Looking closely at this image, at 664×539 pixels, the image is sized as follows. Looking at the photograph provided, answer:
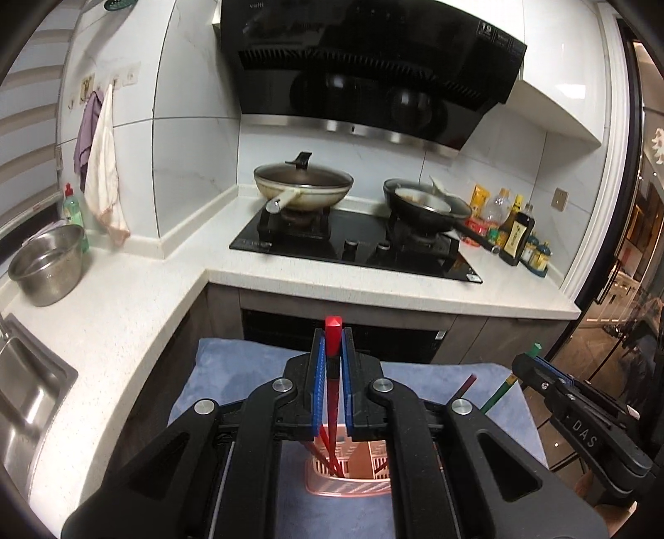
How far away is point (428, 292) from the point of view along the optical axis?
0.619 m

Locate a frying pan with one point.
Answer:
(423, 205)

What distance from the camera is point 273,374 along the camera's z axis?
0.417m

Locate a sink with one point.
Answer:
(25,394)

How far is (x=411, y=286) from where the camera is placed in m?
0.631

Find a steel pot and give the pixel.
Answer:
(46, 263)

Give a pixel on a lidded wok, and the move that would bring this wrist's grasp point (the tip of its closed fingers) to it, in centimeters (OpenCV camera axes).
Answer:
[303, 185], offset (-7.7, -26.0, 53.3)

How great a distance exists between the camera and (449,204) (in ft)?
2.693

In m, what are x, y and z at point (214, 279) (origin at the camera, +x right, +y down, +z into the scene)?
(-0.288, 0.024, 0.577)

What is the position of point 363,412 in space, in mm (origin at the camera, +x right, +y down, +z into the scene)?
(10, 45, 70)

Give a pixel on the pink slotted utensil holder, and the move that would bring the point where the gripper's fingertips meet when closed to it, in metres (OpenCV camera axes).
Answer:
(349,485), offset (0.018, 0.193, 0.065)

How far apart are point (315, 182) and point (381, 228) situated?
341mm

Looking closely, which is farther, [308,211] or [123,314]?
[308,211]

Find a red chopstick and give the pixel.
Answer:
[332, 397]

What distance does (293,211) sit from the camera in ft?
2.686

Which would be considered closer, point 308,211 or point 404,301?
point 404,301

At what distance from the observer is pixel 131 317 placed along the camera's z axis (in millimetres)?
378

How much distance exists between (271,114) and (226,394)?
92.1cm

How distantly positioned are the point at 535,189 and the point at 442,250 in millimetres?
775

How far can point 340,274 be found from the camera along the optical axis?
2.073ft

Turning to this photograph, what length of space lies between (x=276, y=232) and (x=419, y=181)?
0.664 meters

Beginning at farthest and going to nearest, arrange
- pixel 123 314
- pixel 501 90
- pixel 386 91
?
pixel 386 91
pixel 501 90
pixel 123 314

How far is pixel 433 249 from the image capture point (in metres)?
0.809
